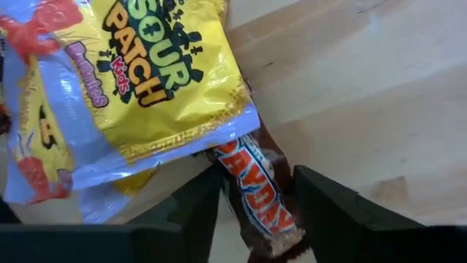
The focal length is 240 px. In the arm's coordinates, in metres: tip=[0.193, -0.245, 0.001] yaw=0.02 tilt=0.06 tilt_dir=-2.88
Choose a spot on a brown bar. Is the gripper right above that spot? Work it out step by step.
Brown bar: at (257, 191)
Going straight down, the gripper lands at: (257, 174)
Gap right in the picture ≈ 0.000 m
Gap up in the picture ≈ 0.002 m
Picture right, in the arm's axes = (cos(yaw), sin(yaw)) = (cos(0.02), sin(0.02)) = (1.000, 0.020)
Picture up, in the arm's axes = (-sin(yaw), cos(yaw)) = (-0.020, 1.000)
Move = gap right × picture right + gap up × picture up = 0.000 × (1.000, 0.020) + 0.002 × (-0.020, 1.000) = (0.000, 0.002) m
Goal = tip + move = (0.193, -0.245) + (0.000, 0.002) = (0.193, -0.243) m
Length of the move = √(0.000² + 0.002²) = 0.002 m
Lined up (within 0.02 m)? 0.002 < 0.02, so yes
